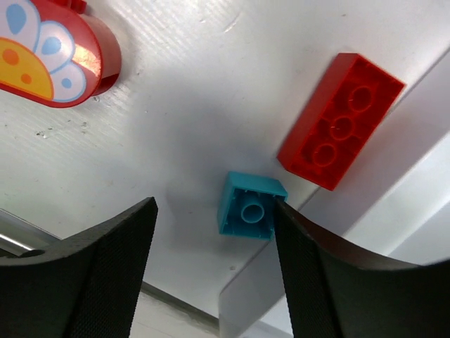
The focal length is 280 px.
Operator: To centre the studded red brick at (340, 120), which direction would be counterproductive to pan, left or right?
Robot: Left
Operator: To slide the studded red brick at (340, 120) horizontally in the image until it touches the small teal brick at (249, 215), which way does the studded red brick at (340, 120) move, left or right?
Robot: Left
